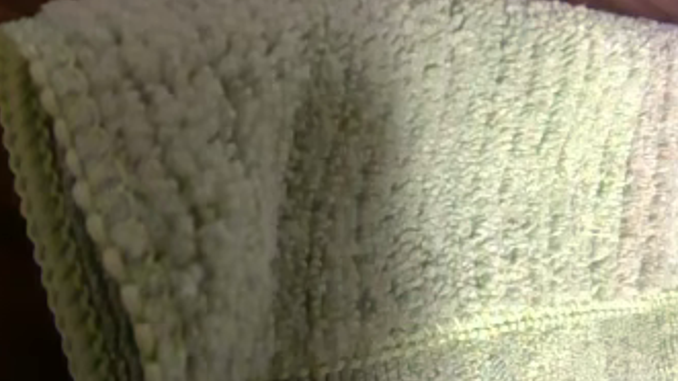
> Estimate how far the surface at (56, 62) lies from the surface at (480, 255) in the physical scene. Give it in metres. No need to be exact. Reply in plain English.
Roughly 0.08 metres in a straight line.
> Which is further into the scene, the surface at (15, 222) or the surface at (427, 267)? Reply in plain English.
The more distant is the surface at (427, 267).
> Which object lies further away from the lens, the surface at (480, 255) or the surface at (353, 91)? Reply in plain English.
The farther one is the surface at (480, 255).
> Checking: how far is the surface at (482, 209) from my camera right now? Give it in metres. No need to be exact. Reply in plain English.
It's roughly 0.12 metres from the lens.
> Report the depth value at the surface at (56, 62). Give it in metres. No need to be exact. Reply in plain English.
0.06 metres, roughly.
> What's the distance from my viewpoint to the surface at (474, 113)? Give it in metres. No need to be exact. Reply in plain English.
0.11 metres.
> Estimate, in the real 3D scene, the distance from the surface at (482, 209) to the surface at (15, 222). Give it in metres. No need to be exact. Reply in plain English.
Close to 0.08 metres.
